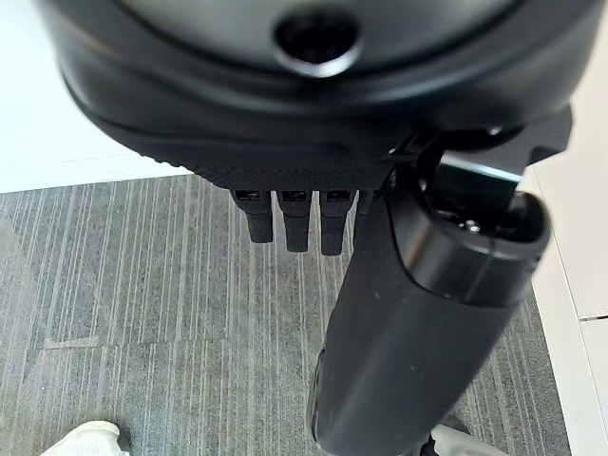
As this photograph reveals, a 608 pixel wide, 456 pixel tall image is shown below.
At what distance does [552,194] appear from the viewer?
480 mm

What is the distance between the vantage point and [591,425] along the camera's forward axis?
42.5 centimetres

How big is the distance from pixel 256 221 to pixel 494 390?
611mm

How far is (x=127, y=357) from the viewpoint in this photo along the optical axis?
58.8cm

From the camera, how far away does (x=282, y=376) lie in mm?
563

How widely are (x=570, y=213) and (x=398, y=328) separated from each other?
0.54 meters

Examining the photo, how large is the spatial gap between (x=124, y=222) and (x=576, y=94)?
0.89 meters

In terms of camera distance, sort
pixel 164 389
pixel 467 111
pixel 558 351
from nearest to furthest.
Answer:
pixel 467 111
pixel 558 351
pixel 164 389

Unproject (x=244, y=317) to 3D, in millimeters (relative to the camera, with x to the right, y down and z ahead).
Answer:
(-151, 166, 598)

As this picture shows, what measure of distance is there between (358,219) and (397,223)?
0.06 metres

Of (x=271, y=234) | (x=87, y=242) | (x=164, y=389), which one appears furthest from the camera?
(x=87, y=242)

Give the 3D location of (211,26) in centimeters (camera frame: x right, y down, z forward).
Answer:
(-1.6, -3.1, 4.3)

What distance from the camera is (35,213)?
0.69 meters

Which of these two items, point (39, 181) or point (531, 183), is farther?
point (39, 181)

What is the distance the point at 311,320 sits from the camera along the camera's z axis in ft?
1.93

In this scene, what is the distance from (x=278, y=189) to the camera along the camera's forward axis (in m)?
0.09

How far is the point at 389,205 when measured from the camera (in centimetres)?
6.4

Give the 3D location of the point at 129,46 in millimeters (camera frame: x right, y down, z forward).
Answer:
(-29, -30, 44)

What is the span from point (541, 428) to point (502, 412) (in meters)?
0.07

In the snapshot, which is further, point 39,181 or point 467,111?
point 39,181

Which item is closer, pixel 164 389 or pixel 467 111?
pixel 467 111

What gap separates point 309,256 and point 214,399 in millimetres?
337

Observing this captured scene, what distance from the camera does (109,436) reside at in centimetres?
54.0
